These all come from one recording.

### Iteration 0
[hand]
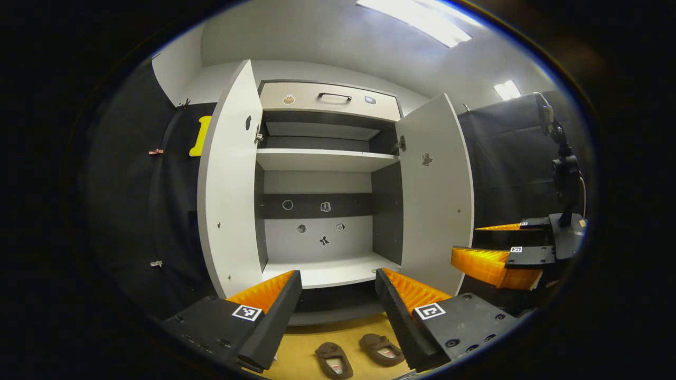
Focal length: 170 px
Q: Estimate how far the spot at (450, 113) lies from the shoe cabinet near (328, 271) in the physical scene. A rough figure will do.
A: Approx. 68 cm.
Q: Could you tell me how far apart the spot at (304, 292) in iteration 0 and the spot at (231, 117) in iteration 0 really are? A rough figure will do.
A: Approx. 80 cm.

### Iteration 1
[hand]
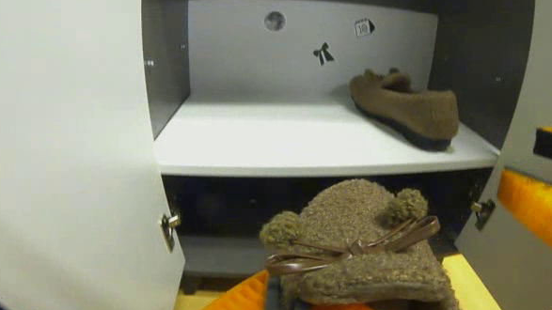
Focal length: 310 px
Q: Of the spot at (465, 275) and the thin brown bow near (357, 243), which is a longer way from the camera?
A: The spot at (465, 275).
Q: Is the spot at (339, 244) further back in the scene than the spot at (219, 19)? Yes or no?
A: No.
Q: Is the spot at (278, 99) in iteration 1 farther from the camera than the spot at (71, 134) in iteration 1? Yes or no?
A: Yes.

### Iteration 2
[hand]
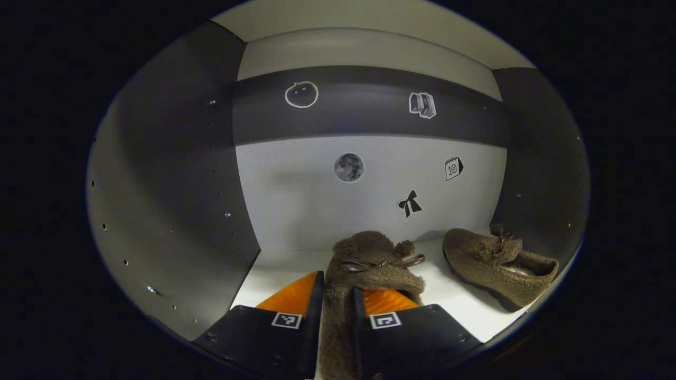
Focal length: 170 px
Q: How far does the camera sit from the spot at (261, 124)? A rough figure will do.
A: Approx. 20 cm.
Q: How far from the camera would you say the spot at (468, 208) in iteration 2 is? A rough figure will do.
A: Approx. 25 cm.
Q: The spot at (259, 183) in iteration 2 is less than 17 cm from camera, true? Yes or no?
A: No.

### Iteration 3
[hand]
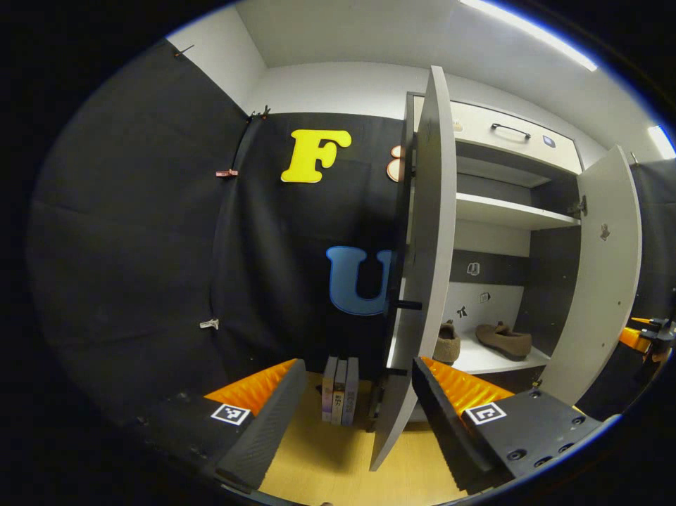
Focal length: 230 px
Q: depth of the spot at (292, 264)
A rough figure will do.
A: Approx. 100 cm.
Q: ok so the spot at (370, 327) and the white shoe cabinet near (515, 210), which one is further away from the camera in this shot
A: The spot at (370, 327).

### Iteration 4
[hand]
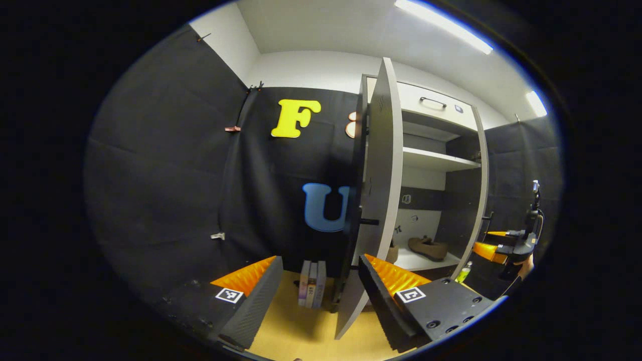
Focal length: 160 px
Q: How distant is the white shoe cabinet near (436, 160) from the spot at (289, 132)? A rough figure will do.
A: Approx. 88 cm.
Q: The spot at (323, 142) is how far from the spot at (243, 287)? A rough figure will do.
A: Approx. 104 cm.
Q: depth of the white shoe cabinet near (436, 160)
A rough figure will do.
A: Approx. 50 cm.
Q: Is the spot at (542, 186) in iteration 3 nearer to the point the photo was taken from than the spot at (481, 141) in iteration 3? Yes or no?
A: No.
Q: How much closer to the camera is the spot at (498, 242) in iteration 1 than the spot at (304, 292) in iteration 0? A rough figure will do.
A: 31 cm.
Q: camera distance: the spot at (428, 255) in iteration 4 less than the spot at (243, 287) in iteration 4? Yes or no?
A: No.
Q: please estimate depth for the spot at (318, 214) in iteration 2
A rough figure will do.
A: Approx. 25 cm.
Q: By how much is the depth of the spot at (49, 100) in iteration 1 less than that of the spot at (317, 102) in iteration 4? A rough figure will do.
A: 91 cm.
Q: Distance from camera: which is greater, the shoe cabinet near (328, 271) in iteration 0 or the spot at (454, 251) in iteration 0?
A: The shoe cabinet near (328, 271) in iteration 0.
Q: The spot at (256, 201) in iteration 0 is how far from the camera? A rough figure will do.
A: Approx. 54 cm.
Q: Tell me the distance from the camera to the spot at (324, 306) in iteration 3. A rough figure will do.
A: Approx. 101 cm.
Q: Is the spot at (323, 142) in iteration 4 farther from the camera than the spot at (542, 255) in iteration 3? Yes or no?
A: Yes.
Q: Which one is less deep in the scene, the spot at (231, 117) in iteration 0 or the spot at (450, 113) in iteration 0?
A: The spot at (231, 117) in iteration 0.
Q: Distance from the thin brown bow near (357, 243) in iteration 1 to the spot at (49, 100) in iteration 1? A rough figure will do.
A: Approx. 19 cm.
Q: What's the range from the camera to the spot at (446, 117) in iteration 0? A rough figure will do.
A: Approx. 33 cm.
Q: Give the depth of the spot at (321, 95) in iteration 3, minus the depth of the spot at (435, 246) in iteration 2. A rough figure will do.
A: 78 cm.
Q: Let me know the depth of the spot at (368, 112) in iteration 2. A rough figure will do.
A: Approx. 19 cm.
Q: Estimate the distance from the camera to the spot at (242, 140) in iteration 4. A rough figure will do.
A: Approx. 91 cm.
